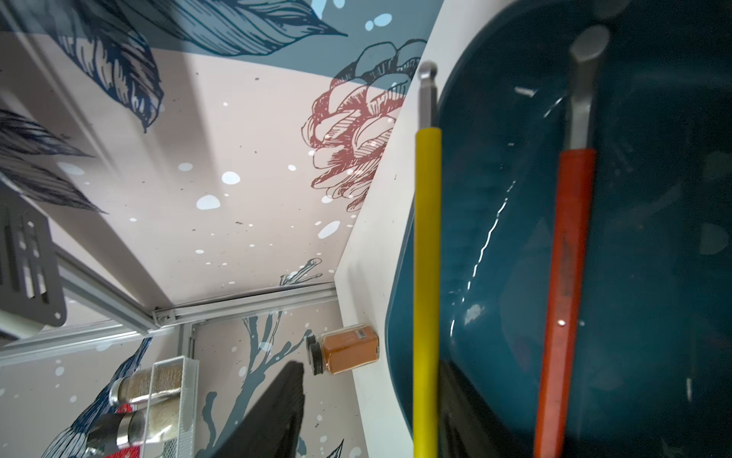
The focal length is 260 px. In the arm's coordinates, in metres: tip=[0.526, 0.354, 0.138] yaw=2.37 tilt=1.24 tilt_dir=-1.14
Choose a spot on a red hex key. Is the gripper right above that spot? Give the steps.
Red hex key: at (567, 278)
Where the gripper would land: (567, 324)
Error right in the image ≈ -0.002 m
Error up in the image ≈ 0.022 m
Image right, in the arm's axes = (cos(yaw), sin(yaw)) = (cos(2.37), sin(2.37)) = (-0.717, 0.697)
Image up, in the arm's axes = (-sin(yaw), cos(yaw)) = (-0.697, -0.717)
Move = error right * image right + error up * image up = -0.002 * (-0.717, 0.697) + 0.022 * (-0.697, -0.717) = (-0.014, -0.017) m
Goal = tip + move = (0.526, 0.354) + (-0.014, -0.017) = (0.512, 0.337) m
Length of the move = sqrt((-0.014)^2 + (-0.017)^2) = 0.022 m
Lined up (within 0.02 m)? 0.022 >= 0.02, so no
